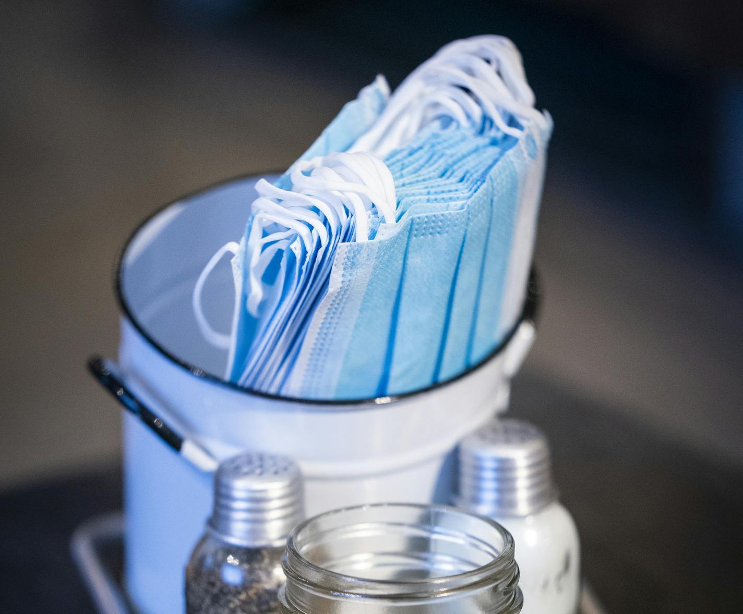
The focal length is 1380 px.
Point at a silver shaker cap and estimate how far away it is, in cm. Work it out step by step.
Position in the image: (505, 470)
Opposite edges: (472, 512), (538, 428)
Size in the image = √((538 − 472)² + (512 − 428)²) = 107 px
Actual size ≈ 3.8 cm
Distance from the camera = focal length × actual size ÷ size in the image = 1380 × 3.8 ÷ 107 = 49.0 cm
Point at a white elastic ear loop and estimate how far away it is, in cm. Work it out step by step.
Position in the image: (197, 298)
Opposite edges: (207, 341), (220, 247)
Size in the image = √((220 − 207)² + (341 − 247)²) = 95 px
Actual size ≈ 3.5 cm
Distance from the camera = focal length × actual size ÷ size in the image = 1380 × 3.5 ÷ 95 = 50.8 cm
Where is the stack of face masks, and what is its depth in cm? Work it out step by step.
Position in the image: (393, 235)
Opposite edges: (268, 390), (520, 63)
Size in the image = √((520 − 268)² + (390 − 63)²) = 413 px
Actual size ≈ 14.5 cm
Distance from the camera = focal length × actual size ÷ size in the image = 1380 × 14.5 ÷ 413 = 48.5 cm
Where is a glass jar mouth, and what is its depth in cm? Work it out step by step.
Position in the image: (415, 568)
Opposite edges: (286, 550), (511, 552)
Size in the image = √((511 − 286)² + (552 − 550)²) = 225 px
Actual size ≈ 7.4 cm
Distance from the camera = focal length × actual size ÷ size in the image = 1380 × 7.4 ÷ 225 = 45.4 cm
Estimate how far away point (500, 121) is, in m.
0.507
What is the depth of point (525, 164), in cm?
49.6
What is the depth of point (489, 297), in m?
0.521
